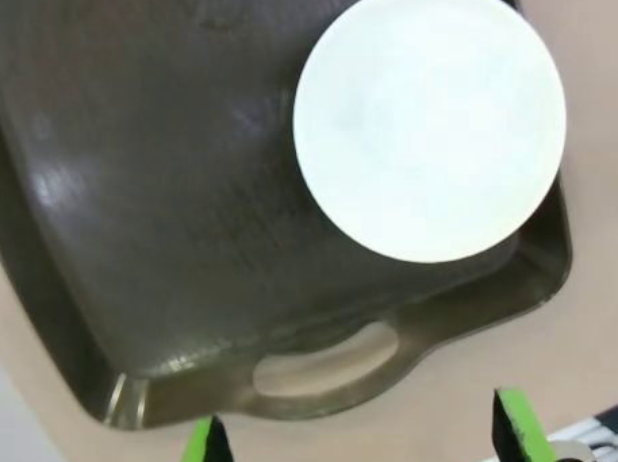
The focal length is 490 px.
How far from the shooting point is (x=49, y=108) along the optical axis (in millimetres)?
227

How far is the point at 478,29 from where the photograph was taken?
0.562 feet

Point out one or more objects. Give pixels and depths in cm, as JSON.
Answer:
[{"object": "tray", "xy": [111, 164], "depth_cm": 23.7}, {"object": "bowl", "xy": [430, 120], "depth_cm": 18.4}]

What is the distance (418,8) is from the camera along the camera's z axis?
16.8cm

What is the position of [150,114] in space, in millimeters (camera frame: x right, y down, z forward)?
(-79, -58, 231)

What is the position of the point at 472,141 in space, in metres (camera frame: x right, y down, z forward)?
(0.065, -0.036, 0.187)

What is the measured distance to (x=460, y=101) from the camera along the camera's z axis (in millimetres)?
182

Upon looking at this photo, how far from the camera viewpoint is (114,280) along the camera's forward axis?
25.6 centimetres

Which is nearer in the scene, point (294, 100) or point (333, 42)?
point (333, 42)

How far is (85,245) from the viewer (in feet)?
0.82

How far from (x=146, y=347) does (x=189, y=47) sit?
16.7 cm

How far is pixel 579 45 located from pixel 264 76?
0.554 ft

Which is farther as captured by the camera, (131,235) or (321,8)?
(131,235)

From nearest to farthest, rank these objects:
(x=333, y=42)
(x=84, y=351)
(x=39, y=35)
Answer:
(x=333, y=42), (x=39, y=35), (x=84, y=351)

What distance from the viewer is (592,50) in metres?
0.22

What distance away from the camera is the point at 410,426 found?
29.1cm

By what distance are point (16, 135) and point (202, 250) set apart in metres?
0.12

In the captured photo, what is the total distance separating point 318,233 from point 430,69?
0.11 metres
